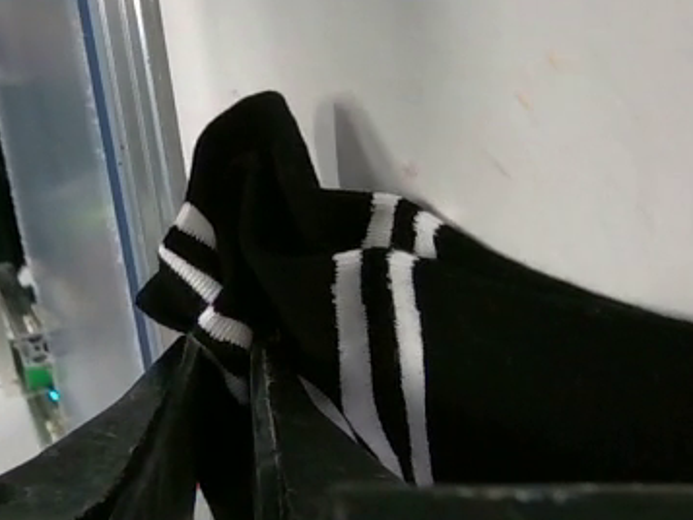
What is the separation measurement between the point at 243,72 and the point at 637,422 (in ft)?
0.414

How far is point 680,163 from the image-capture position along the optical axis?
0.088 m

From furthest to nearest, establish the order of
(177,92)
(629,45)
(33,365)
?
(33,365)
(177,92)
(629,45)

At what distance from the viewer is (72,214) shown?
43.2cm

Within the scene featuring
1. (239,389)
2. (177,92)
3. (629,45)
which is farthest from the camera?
(177,92)

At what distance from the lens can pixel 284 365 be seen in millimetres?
128

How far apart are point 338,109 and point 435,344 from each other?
2.19 inches

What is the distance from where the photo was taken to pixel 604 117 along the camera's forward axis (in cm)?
9.6

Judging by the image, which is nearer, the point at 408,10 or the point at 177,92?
the point at 408,10

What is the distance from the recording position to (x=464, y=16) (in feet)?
0.370

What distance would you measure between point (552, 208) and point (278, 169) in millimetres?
46

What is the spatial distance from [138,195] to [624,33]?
8.93 inches

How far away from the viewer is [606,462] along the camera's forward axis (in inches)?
3.81

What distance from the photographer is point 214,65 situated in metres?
0.200

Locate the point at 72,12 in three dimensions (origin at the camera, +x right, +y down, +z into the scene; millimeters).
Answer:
(-114, -104, 307)

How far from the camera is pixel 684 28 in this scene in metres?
0.084

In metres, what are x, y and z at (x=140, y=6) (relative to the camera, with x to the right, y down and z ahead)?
(-0.067, -0.082, 0.241)

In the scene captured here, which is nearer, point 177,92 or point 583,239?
point 583,239

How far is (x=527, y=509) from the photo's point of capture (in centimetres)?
3.5

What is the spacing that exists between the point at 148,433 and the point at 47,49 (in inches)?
14.02

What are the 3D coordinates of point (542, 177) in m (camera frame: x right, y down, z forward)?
(0.026, -0.011, 0.107)

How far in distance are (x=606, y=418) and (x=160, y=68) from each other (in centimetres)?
19.2

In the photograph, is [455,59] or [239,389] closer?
[455,59]
